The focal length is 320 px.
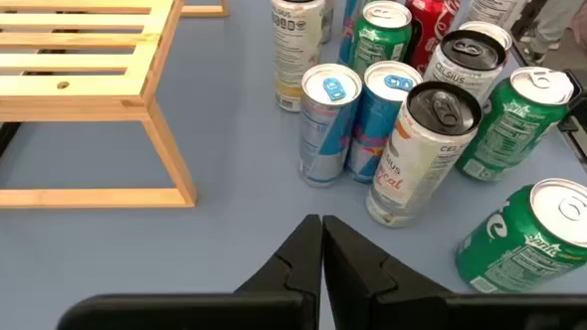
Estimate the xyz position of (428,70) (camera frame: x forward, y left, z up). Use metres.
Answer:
(0.301, -0.125, 0.088)

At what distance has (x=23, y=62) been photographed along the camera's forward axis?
0.223 m

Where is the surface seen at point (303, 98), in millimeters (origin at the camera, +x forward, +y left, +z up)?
(276, -9, 56)

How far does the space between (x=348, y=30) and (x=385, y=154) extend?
0.230 metres

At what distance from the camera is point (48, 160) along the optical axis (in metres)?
0.388

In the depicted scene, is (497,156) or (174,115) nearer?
(497,156)

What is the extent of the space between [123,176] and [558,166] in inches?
20.55

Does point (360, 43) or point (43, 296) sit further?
point (360, 43)

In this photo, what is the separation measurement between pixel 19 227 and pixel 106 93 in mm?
236

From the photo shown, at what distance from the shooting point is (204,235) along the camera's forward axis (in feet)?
1.087

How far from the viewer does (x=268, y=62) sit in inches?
19.38

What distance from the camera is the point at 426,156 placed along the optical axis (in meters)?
0.243

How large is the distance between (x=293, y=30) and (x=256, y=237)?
218 millimetres

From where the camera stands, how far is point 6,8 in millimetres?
269

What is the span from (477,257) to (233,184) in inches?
10.05

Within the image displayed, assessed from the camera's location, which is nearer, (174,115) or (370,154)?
(370,154)

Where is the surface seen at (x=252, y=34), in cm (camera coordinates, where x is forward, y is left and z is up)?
(53.1, 6.8, 21.4)

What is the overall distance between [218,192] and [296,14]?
0.204 m

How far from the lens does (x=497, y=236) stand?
0.254m

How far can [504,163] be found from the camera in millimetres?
347

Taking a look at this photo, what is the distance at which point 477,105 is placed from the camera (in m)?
0.230
